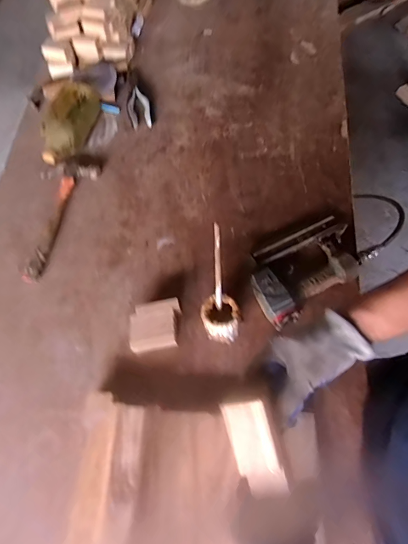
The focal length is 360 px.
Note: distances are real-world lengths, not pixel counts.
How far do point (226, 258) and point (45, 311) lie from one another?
38.5cm

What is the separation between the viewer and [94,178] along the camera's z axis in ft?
2.747

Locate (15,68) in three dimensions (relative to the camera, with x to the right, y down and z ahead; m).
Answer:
(-1.077, -1.161, 2.066)

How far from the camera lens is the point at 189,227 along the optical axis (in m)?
0.792

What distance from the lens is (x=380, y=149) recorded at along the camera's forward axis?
1.680m

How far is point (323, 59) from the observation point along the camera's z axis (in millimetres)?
922

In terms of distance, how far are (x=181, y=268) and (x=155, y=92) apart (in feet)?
1.603

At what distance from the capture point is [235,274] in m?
0.748

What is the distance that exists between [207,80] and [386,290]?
770 mm

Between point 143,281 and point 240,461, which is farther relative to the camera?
point 143,281

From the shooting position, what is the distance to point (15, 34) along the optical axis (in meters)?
2.215

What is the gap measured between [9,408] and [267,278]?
529 millimetres

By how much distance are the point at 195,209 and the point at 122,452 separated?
0.497 metres

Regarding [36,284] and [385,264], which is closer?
[36,284]

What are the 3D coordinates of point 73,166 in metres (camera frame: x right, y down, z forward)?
(-0.298, -0.243, 0.829)

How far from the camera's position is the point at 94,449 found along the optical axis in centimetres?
58.6

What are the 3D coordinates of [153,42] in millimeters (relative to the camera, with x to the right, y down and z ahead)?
(-141, -639, 1005)

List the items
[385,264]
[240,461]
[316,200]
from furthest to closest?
[385,264], [316,200], [240,461]

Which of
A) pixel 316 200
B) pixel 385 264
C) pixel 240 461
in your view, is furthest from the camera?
pixel 385 264

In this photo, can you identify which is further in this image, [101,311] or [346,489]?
[101,311]

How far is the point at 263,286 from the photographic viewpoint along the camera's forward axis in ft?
2.182

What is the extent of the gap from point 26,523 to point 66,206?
0.595 m

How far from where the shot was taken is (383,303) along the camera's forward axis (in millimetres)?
393
